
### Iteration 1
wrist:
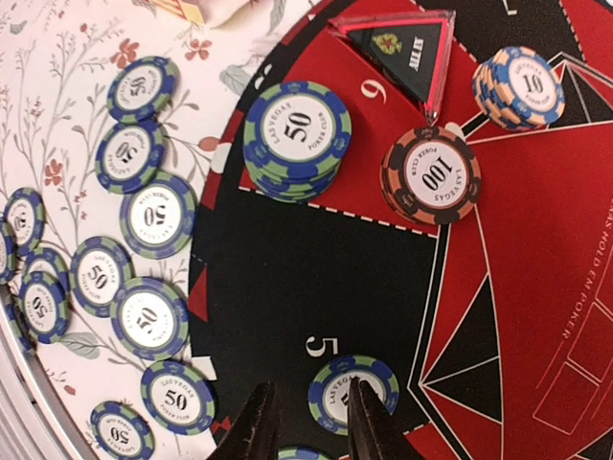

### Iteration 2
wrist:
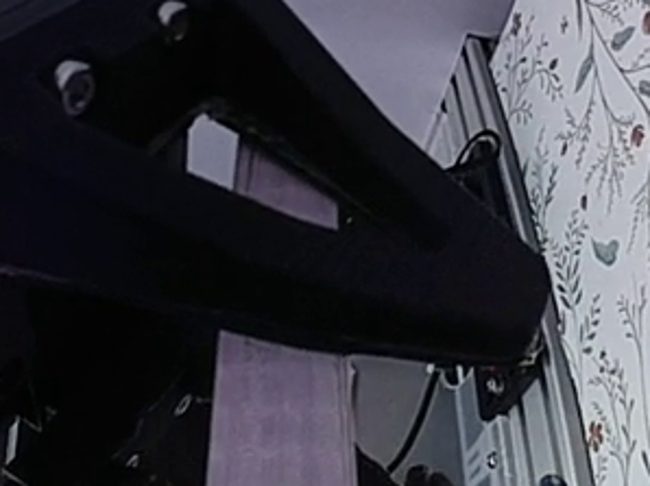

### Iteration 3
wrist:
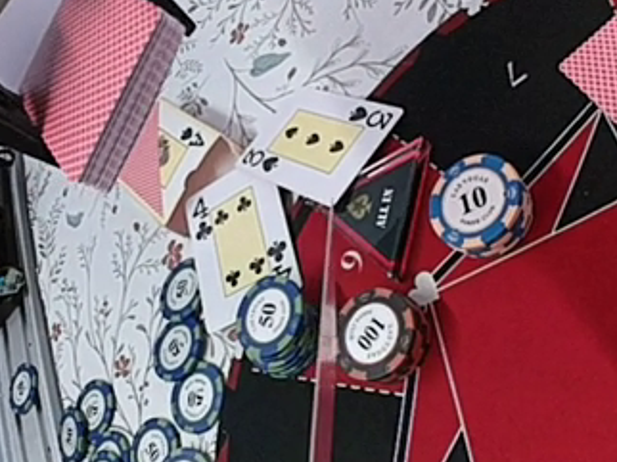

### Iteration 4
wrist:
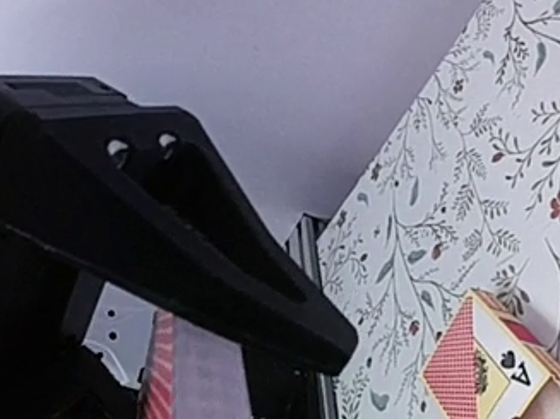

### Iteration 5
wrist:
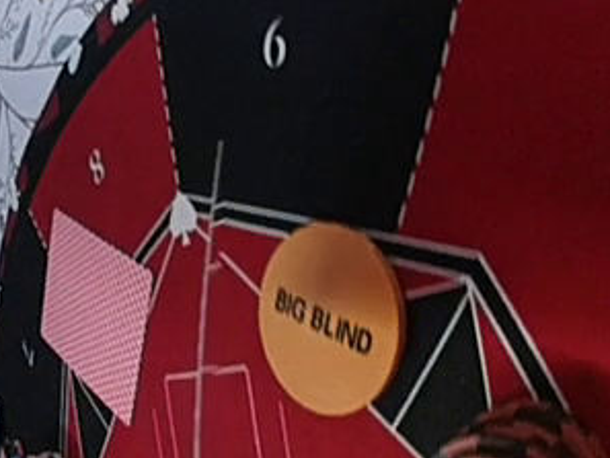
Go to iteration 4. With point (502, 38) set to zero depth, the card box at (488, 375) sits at -138 mm.
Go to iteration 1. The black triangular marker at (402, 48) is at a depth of 136 mm.
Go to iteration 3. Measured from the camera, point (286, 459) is 292 mm away.
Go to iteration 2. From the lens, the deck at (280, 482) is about 74 mm away.
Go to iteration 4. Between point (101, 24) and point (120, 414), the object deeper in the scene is point (101, 24).
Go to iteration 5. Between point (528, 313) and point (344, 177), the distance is 60 mm.
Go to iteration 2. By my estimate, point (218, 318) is 85 mm from the camera.
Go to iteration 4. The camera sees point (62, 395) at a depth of 158 mm.
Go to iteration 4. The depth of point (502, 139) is 378 mm.
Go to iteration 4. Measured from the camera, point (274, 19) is 541 mm away.
